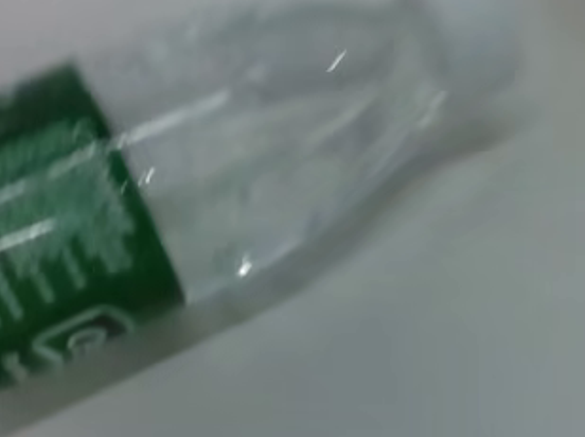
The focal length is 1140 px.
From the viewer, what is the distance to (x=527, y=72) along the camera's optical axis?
325 millimetres

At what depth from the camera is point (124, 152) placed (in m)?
0.27

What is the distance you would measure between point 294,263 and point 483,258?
0.164ft

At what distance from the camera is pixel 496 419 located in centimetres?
27.5

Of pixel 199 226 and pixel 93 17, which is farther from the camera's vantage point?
pixel 93 17

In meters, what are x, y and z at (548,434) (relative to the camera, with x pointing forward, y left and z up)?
(0.272, -0.062, -0.052)

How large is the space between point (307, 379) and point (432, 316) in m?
0.04

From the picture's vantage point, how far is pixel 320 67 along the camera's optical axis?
0.29 meters

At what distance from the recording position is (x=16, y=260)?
260 mm

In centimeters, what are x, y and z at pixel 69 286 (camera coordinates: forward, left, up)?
(26.3, 5.0, -1.5)

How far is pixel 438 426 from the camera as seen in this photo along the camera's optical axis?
276mm

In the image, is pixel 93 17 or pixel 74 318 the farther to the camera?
pixel 93 17

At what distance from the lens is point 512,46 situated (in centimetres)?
32.5

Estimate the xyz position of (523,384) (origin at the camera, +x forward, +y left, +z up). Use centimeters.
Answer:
(27.8, -5.7, -4.1)

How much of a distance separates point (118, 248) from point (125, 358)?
41mm

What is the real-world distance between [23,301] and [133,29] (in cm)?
11.4

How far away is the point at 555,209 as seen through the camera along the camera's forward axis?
0.991 ft

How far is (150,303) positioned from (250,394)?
35mm

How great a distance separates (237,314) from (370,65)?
0.07 m

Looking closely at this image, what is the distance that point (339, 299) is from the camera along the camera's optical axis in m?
0.30
